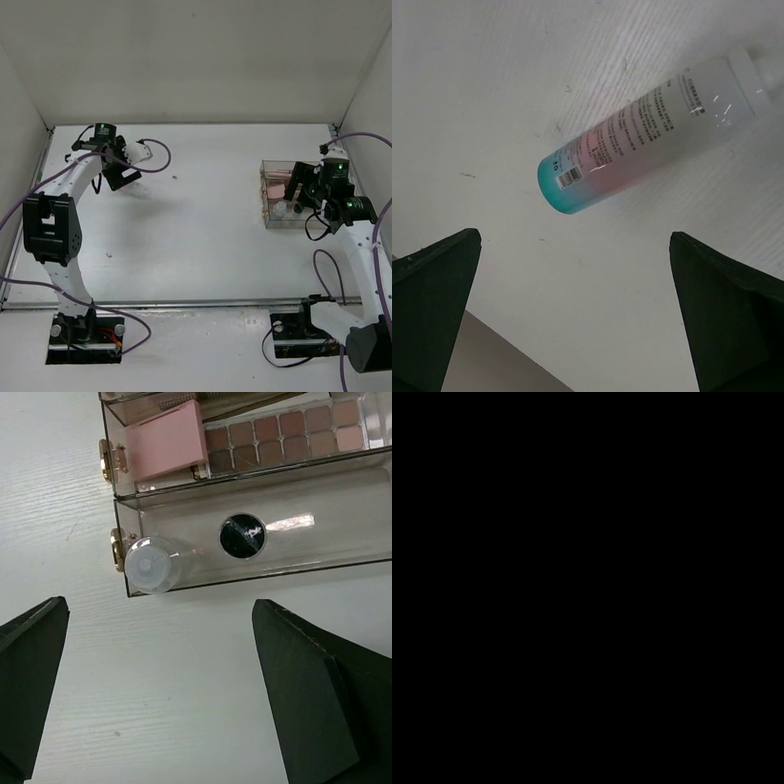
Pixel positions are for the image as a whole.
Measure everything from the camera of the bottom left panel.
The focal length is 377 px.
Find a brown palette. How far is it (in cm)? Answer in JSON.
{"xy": [285, 431], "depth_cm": 31.0}
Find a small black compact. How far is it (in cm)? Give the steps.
Pixel: (242, 535)
Edges: (220, 535), (265, 535)
Size in the image = 265 − 220 = 45 px
Physical size ≈ 3.0 cm
Distance from the camera = focal length × physical size / size in the image = 377 × 3.0 / 45 = 25.1 cm
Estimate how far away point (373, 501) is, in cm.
31.5
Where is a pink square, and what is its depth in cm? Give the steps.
Pixel: (166, 442)
Edges: (156, 415), (173, 471)
Size in the image = √((173 − 156)² + (471 − 415)²) = 59 px
Physical size ≈ 5.2 cm
Distance from the camera = focal length × physical size / size in the image = 377 × 5.2 / 59 = 33.2 cm
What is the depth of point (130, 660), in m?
0.359
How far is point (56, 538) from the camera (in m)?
0.376
